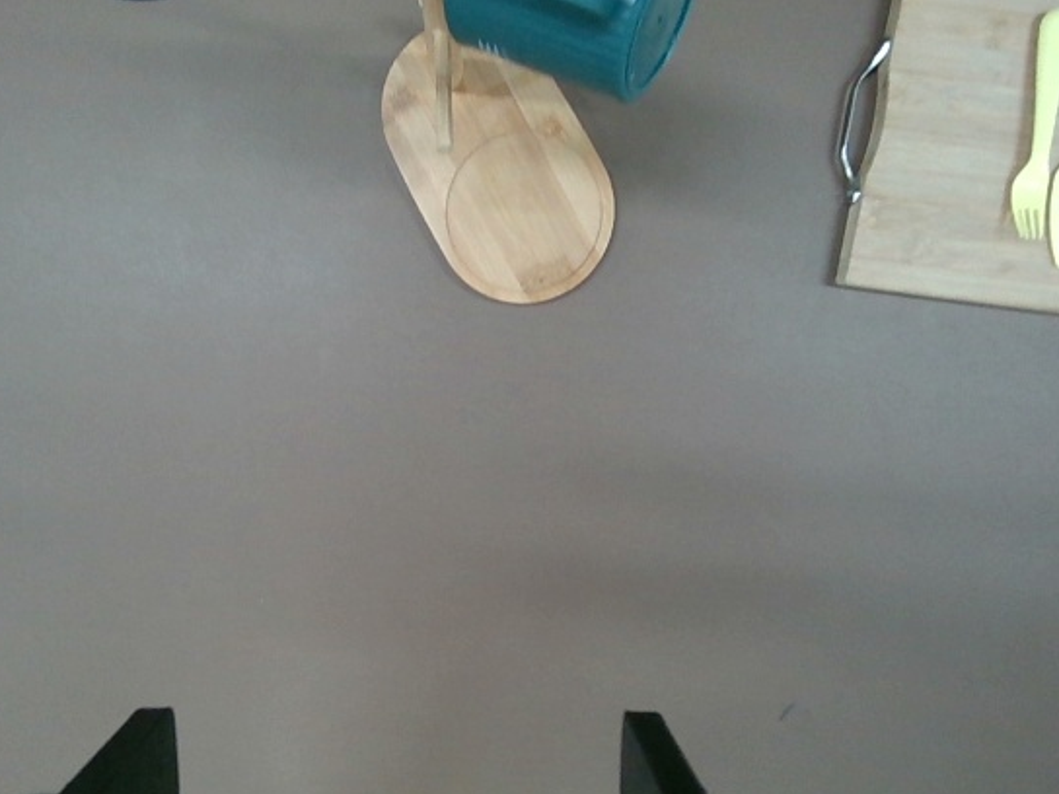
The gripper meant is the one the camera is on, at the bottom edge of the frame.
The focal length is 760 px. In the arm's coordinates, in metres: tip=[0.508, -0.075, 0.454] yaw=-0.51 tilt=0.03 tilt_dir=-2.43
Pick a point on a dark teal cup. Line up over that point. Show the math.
Dark teal cup: at (606, 43)
Spot straight below the gripper: (440, 480)
Gap right in the picture: about 0.083 m
Gap up in the picture: about 0.228 m
Picture right, in the arm's axes = (cos(yaw), sin(yaw)) = (cos(-0.51), sin(-0.51)) = (0.873, -0.488)
Picture up, in the arm's axes = (-sin(yaw), cos(yaw)) = (0.488, 0.873)
Move = gap right * picture right + gap up * picture up = 0.083 * (0.873, -0.488) + 0.228 * (0.488, 0.873) = (0.184, 0.159) m
Target = tip + move = (0.508, -0.075) + (0.184, 0.159) = (0.692, 0.084) m
Distance to move = sqrt(0.184^2 + 0.159^2) = 0.243 m
Already lined up (within 0.02 m)? 0.243 >= 0.02, so no
